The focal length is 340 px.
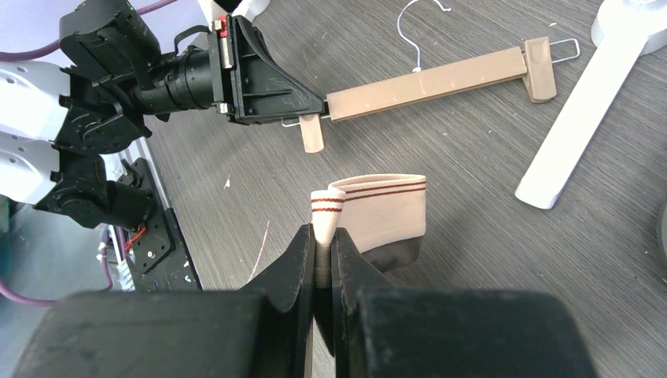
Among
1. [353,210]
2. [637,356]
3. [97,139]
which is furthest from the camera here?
[97,139]

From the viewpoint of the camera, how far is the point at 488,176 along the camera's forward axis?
318 mm

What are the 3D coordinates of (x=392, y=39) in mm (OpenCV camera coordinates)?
(77, -189, 417)

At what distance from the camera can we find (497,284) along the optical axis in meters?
0.29

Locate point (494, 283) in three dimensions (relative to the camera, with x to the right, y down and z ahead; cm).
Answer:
(14.1, 7.7, 29.0)

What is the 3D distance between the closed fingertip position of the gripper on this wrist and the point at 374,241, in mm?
33

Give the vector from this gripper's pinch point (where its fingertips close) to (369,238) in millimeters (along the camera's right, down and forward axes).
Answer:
(23, 4, 18)

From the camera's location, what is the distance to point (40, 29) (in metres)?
0.56

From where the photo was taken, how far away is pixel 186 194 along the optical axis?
0.51 meters

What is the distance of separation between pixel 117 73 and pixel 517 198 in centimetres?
38.7

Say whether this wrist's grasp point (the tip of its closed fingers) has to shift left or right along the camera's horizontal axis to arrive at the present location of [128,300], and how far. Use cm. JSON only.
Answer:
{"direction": "left", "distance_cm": 1.7}

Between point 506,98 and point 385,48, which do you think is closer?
point 506,98

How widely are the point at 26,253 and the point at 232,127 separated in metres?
0.54

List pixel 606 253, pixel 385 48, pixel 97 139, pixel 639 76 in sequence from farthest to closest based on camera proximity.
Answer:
pixel 385 48 > pixel 97 139 > pixel 639 76 > pixel 606 253

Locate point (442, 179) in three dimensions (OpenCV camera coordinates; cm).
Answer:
(11.2, -1.3, 33.7)

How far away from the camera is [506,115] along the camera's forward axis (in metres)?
0.33

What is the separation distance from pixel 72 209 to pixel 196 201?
145 millimetres

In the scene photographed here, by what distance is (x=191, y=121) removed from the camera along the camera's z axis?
555mm

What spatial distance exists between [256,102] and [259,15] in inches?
11.74

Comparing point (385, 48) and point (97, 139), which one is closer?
point (97, 139)

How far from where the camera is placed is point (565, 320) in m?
0.03

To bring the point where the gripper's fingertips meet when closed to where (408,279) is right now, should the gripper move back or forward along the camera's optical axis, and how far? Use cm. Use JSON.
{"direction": "forward", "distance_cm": 17.4}

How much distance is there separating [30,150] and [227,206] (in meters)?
0.22

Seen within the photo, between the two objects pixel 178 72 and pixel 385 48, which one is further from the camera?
pixel 385 48

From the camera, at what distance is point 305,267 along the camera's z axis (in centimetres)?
9.5

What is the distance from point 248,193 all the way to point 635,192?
0.39 metres

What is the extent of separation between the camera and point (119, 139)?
1.203ft
